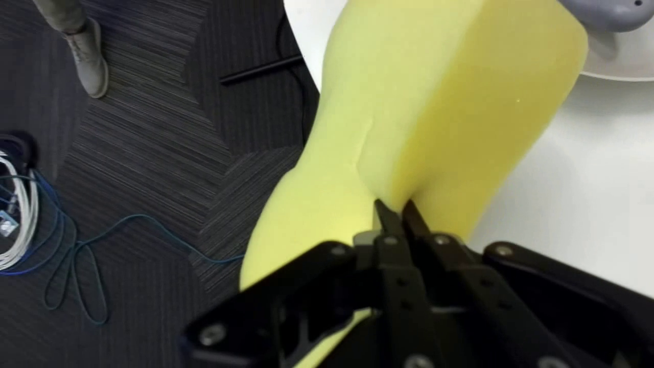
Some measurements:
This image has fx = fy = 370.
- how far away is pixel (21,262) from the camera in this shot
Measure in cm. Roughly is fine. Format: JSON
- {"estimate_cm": 138}
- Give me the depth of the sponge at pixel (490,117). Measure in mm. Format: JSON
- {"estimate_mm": 152}
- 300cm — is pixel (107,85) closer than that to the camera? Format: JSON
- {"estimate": true}
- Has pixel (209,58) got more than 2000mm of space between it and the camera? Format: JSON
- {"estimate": false}
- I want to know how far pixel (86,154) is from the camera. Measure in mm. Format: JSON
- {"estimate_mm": 1369}
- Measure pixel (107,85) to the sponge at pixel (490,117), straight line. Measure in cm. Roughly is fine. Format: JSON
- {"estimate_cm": 155}
